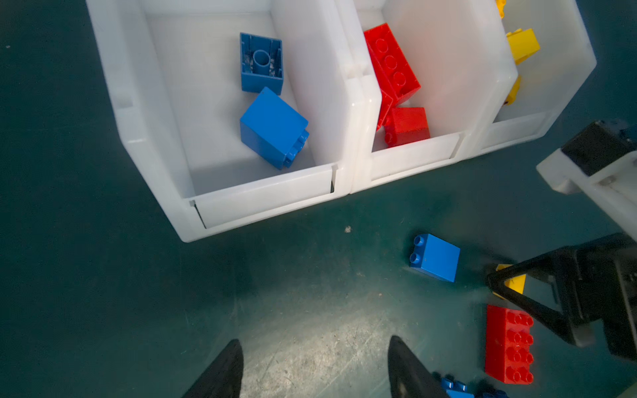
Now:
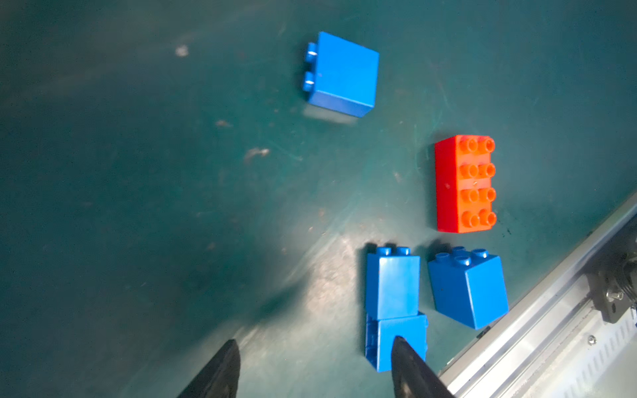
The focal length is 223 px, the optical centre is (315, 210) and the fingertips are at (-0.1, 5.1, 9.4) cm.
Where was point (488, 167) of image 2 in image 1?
[528, 337]
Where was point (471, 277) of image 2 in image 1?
out of view
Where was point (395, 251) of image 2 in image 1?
[455, 385]
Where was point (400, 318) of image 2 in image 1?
out of view
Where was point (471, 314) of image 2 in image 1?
out of view
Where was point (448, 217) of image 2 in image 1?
[495, 366]
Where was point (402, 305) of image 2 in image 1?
out of view
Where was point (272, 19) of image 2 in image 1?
[398, 216]
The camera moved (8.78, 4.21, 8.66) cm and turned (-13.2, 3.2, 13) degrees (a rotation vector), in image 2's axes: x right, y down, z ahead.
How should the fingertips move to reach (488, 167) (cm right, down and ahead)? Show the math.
In image 1: (528, 337)
Lens distortion: small, but non-square pixels can throw off triangulation
Depth ≈ 16.1 cm
Right of the camera ≈ 12.6 cm
Down from the camera ≈ -2.9 cm
From the fingertips = (right, down, depth) - fingertips = (12.6, -2.9, 16.1) - (-0.1, 5.1, 9.4) = (12.7, -8.0, 6.7) cm
Between the fingers? no
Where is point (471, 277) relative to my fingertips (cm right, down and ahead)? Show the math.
In image 1: out of view, so can't triangulate
Depth ≈ 14.6 cm
Right of the camera ≈ 10.3 cm
Down from the camera ≈ 4.1 cm
From the fingertips = (right, down, depth) - fingertips = (10.3, 4.1, 14.6) - (-0.1, 5.1, 9.4) = (10.4, -1.0, 5.2) cm
Between the fingers? no
